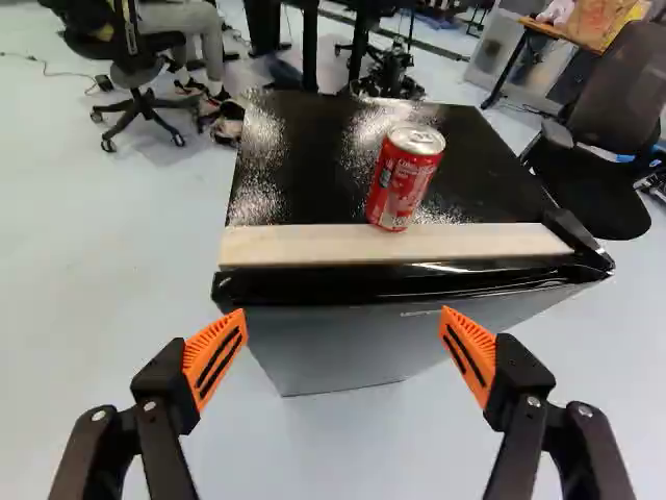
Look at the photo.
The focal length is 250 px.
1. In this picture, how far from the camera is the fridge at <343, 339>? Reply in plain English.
The distance from the camera to the fridge at <343, 339> is 35.5 cm.
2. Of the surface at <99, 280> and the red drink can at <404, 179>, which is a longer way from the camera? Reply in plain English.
Between the red drink can at <404, 179> and the surface at <99, 280>, the one that lies farther from the camera is the surface at <99, 280>.
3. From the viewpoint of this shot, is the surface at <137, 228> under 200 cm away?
Yes.
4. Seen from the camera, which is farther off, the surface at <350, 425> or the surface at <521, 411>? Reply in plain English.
Comparing the surface at <521, 411> and the surface at <350, 425>, the more distant object is the surface at <350, 425>.
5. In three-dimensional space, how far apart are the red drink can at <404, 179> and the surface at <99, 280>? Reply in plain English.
The red drink can at <404, 179> and the surface at <99, 280> sit about 133.6 cm from each other.
